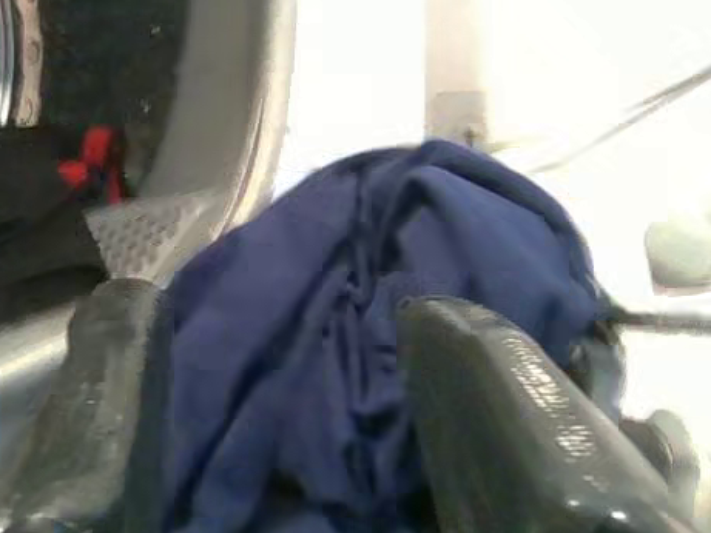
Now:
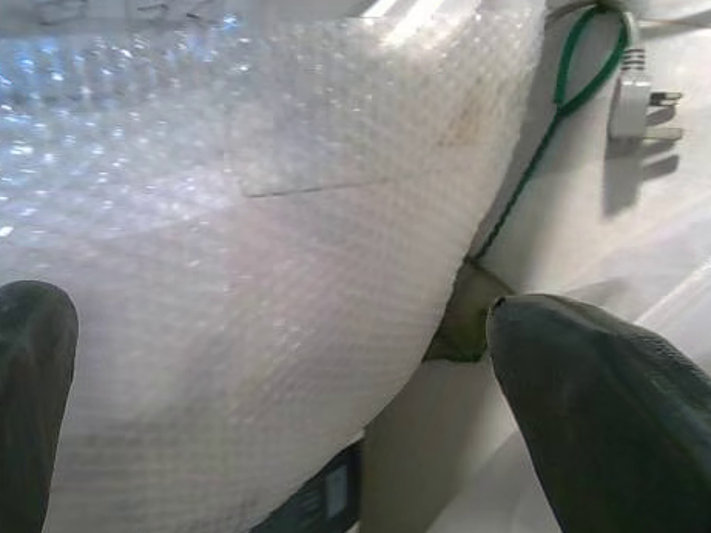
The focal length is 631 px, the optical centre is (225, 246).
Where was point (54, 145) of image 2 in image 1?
out of view
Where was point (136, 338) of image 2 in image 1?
out of view
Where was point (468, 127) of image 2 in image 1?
hidden
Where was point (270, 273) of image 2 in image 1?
out of view
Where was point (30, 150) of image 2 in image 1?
out of view
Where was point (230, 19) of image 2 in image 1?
hidden
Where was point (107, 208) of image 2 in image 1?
out of view
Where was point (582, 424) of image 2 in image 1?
on the gripper
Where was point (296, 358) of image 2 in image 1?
out of view
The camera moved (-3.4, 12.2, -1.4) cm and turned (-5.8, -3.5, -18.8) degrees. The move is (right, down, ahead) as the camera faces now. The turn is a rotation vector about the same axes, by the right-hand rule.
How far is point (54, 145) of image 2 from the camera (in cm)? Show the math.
Match in image 1: out of view, so can't triangulate
Depth by eye: about 21.3 cm
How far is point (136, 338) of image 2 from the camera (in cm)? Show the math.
Match in image 1: out of view, so can't triangulate
Depth by eye: about 24.5 cm
